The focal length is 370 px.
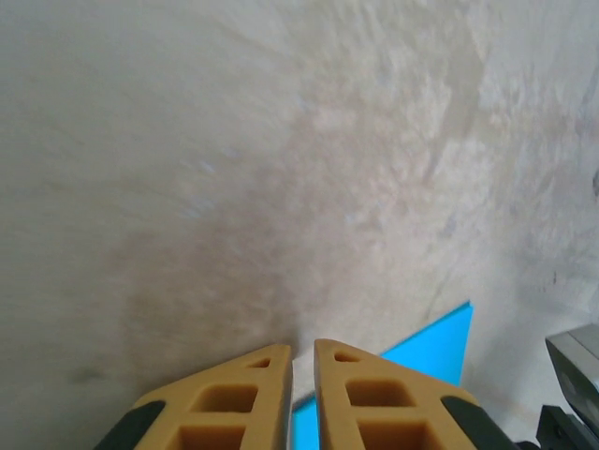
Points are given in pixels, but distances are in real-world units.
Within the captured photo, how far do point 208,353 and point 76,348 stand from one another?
26mm

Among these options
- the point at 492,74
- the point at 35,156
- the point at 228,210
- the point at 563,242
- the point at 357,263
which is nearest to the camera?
the point at 35,156

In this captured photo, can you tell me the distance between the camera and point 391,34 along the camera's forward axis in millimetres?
91

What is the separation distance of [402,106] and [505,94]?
0.06 metres

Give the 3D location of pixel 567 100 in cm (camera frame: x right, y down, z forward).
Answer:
(13.3, -5.9, 17.6)

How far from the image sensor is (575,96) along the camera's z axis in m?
0.18

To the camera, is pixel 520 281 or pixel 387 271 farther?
pixel 520 281

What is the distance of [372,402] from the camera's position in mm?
73

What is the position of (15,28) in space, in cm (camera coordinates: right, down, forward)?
(-3.7, -2.6, 4.8)

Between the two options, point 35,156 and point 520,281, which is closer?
point 35,156

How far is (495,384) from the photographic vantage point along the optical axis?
210 millimetres

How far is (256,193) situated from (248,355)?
3.6cm

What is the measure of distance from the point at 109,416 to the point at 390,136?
91 millimetres

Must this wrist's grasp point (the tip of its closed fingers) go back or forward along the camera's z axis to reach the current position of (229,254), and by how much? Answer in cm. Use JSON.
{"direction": "back", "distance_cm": 1.7}

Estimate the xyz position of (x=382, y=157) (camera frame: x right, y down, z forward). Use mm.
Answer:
(24, -18, 100)

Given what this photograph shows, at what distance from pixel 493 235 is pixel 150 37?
0.503 feet

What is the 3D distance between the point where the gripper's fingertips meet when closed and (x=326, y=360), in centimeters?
1.6

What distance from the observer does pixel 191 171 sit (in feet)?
0.22

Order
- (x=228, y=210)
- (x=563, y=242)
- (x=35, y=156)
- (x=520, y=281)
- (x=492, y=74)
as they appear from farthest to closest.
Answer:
(x=563, y=242), (x=520, y=281), (x=492, y=74), (x=228, y=210), (x=35, y=156)

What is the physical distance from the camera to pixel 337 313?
0.340 ft

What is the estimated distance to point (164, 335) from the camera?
71 mm

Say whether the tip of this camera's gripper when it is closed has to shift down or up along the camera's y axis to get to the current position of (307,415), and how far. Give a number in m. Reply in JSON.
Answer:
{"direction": "down", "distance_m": 0.021}

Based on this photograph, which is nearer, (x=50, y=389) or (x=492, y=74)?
(x=50, y=389)

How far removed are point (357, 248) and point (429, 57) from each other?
0.188 ft

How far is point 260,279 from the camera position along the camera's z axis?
0.08 m

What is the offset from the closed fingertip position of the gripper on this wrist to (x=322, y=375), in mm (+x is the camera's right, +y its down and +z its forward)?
(5, -4, -21)

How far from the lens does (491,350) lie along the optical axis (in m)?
0.19
